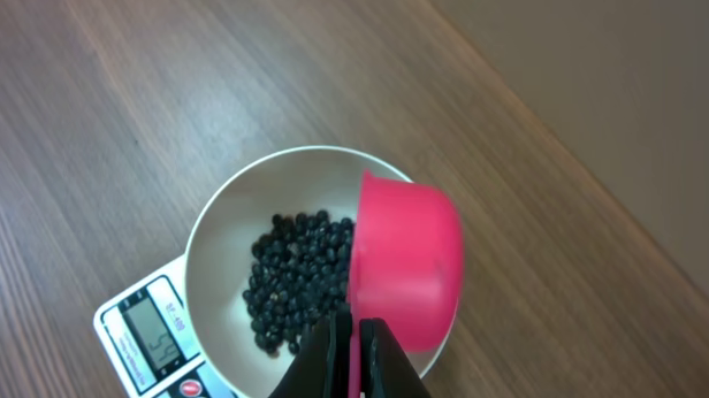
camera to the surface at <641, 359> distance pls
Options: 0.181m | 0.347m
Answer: 0.347m
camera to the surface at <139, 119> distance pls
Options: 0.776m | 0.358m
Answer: 0.358m
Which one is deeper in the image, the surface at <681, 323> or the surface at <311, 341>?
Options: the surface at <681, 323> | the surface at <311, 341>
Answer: the surface at <681, 323>
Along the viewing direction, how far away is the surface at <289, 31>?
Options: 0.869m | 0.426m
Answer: 0.426m
